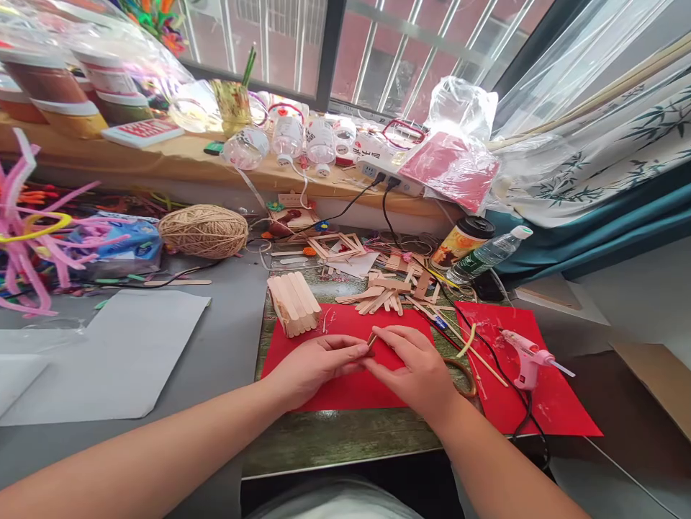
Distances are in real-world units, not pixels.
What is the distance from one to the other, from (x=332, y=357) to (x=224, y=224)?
326mm

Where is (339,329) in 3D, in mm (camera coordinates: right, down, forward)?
(-9, 167, 408)

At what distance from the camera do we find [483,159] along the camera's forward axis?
1.926 ft

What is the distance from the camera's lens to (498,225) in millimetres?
572

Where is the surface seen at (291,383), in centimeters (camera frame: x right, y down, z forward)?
(-6.0, 18.9, 26.1)

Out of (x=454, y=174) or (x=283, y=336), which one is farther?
(x=454, y=174)

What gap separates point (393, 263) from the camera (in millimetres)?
543

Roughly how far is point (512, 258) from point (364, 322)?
1.653 ft

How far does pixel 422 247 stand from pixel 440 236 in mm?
99

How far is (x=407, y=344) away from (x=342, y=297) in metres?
0.195

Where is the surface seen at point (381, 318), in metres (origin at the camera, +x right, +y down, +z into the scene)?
(0.073, 0.156, 0.441)

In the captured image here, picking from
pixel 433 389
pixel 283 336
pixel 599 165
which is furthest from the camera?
pixel 599 165

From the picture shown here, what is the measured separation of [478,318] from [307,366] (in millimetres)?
400

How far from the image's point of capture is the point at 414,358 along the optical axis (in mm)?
265

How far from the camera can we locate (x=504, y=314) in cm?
50.1

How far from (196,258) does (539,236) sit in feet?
2.709

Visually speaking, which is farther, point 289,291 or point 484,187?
point 484,187

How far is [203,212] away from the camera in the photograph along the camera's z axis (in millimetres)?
400

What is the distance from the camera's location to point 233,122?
0.511 m

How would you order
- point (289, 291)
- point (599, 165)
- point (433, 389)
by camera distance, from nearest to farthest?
point (433, 389) < point (289, 291) < point (599, 165)

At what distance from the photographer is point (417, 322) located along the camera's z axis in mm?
443

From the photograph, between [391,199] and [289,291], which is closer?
[289,291]

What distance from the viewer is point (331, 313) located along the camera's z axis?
426 mm
